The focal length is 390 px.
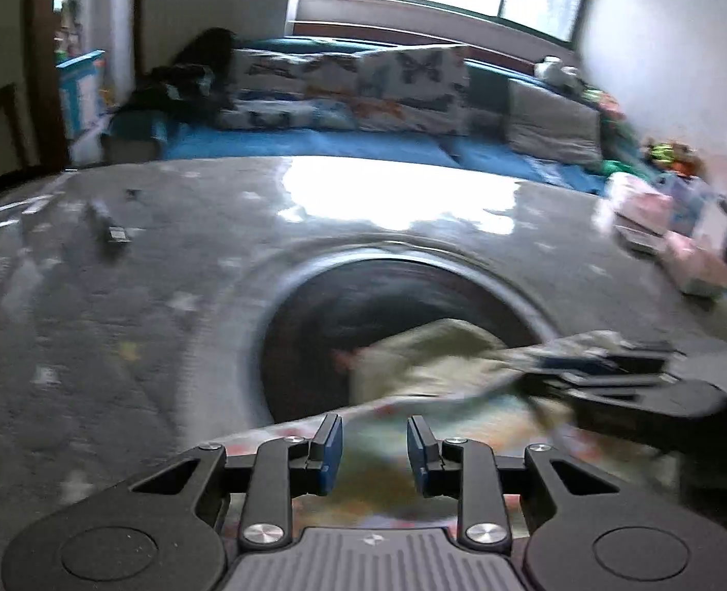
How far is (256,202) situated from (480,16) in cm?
272.3

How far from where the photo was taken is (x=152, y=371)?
22.9cm

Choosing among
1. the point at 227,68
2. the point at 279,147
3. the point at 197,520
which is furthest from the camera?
the point at 227,68

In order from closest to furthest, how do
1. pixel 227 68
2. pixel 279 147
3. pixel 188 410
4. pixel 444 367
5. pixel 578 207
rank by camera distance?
1. pixel 188 410
2. pixel 444 367
3. pixel 578 207
4. pixel 279 147
5. pixel 227 68

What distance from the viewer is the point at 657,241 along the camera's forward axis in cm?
48.0

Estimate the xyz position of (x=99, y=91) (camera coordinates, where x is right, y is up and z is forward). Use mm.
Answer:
(-2378, 1903, 2466)

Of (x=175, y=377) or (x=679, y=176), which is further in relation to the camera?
(x=679, y=176)

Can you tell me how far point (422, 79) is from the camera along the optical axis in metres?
1.602

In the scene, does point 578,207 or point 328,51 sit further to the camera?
point 328,51

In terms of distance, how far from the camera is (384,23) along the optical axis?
2003mm

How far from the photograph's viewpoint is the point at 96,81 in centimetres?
235.2

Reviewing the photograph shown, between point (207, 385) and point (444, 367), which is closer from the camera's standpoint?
point (207, 385)

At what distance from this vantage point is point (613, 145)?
71.95 inches

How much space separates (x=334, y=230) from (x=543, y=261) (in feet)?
0.749

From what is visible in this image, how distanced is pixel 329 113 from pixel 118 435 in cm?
158.4

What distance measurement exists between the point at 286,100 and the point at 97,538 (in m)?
1.758

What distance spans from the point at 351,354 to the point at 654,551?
0.773ft

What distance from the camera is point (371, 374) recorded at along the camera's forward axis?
25.3 cm

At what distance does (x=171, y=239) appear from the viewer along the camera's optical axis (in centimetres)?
33.7

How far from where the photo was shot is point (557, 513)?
0.183ft

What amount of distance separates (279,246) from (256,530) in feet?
1.008

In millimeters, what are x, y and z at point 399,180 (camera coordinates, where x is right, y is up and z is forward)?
(46, 151, 482)

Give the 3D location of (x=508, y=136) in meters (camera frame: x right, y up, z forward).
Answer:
(0.740, 0.838, 1.762)
